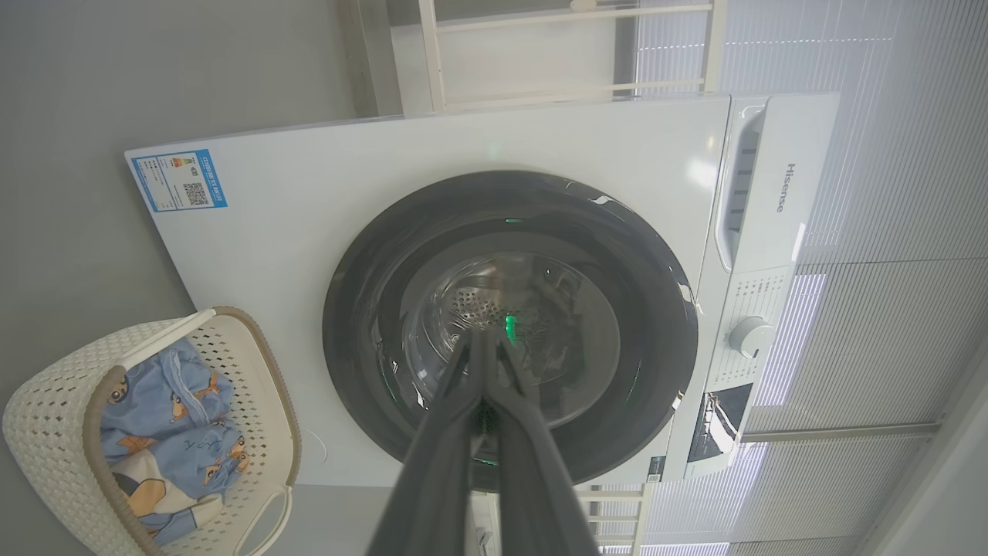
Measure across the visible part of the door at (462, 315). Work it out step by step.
Physical size ≈ 44.2 cm
Edges: (325, 300), (695, 342)
Size in the image = √((695 - 325)² + (342 - 300)²) = 372 px
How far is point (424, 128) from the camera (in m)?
0.391
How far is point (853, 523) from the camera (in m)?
1.793
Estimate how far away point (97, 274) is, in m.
0.407
